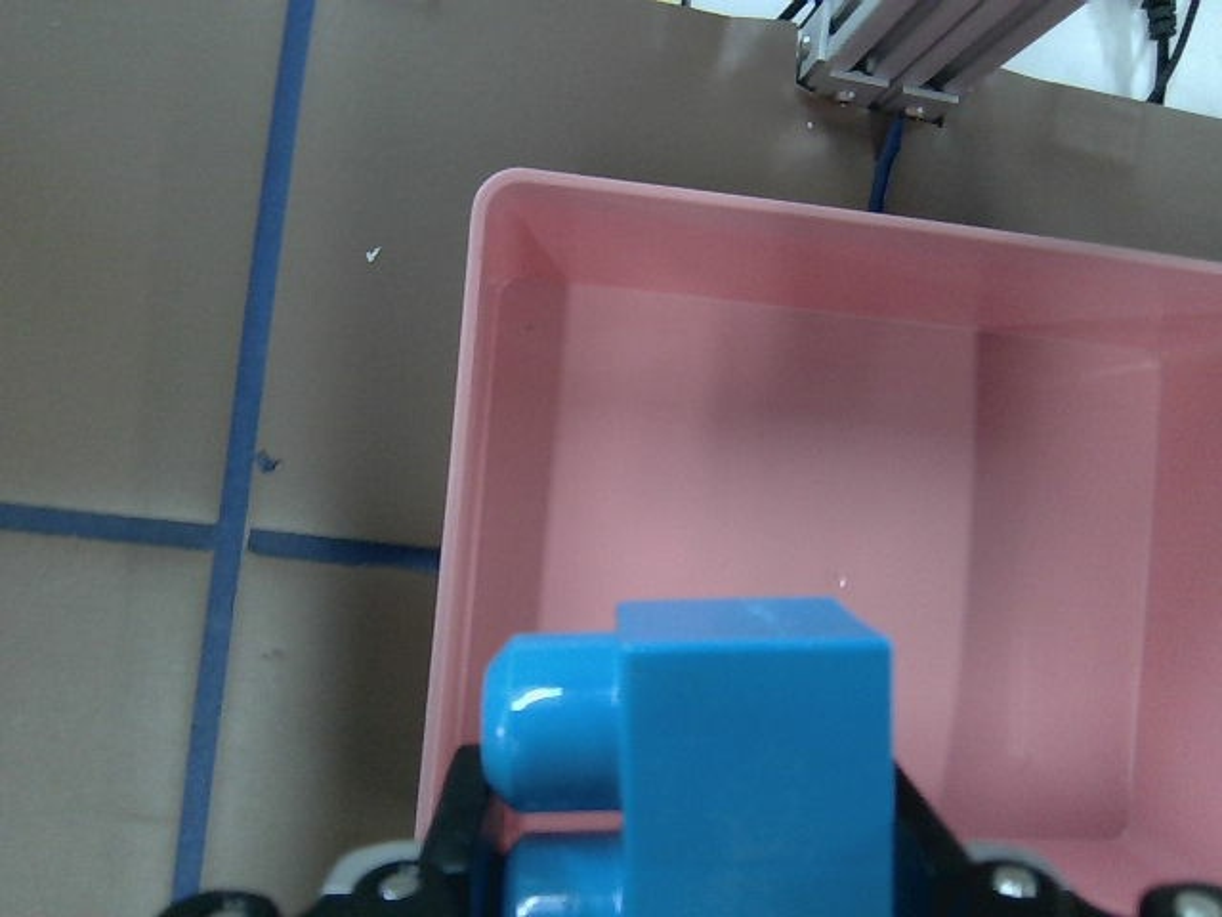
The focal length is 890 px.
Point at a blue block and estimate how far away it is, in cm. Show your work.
Location: (728, 721)
Opposite edges: (485, 757), (890, 757)
Apparent size = 890 - 485 = 405 px
True size ≈ 6.0 cm
Depth = focal length × true size / apparent size = 890 × 6.0 / 405 = 13.2 cm
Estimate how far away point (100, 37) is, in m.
0.339
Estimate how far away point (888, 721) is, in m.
0.126
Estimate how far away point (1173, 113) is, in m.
0.409
